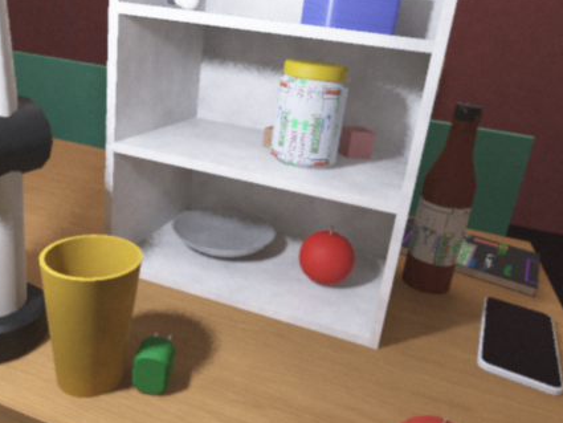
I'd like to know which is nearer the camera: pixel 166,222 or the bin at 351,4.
the bin at 351,4
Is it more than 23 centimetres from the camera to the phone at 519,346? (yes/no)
yes
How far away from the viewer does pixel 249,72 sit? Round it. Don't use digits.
sixty-seven centimetres
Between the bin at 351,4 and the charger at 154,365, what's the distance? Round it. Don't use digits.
thirty-nine centimetres
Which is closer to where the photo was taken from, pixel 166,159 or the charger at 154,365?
the charger at 154,365
